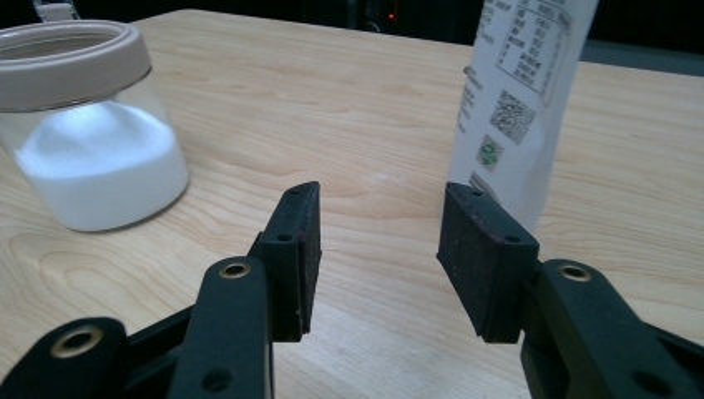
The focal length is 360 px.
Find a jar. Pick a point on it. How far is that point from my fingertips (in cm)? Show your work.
Where the fingertips would meet: pixel (379, 220), depth ≈ 11.2 cm
Jar: pixel (88, 137), depth ≈ 17.0 cm
Ahead = object depth - fingertip depth = 17.0 - 11.2 = 5.8 cm
Right of the fingertips ≈ -13.4 cm
Down from the fingertips ≈ -3.6 cm
Distance = sqrt(ahead^2 + right^2 + down^2) = sqrt(5.8^2 + (-13.4)^2 + (-3.6)^2) = 15.0 cm
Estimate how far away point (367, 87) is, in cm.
35.7
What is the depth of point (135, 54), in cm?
17.4
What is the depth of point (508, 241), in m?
0.07
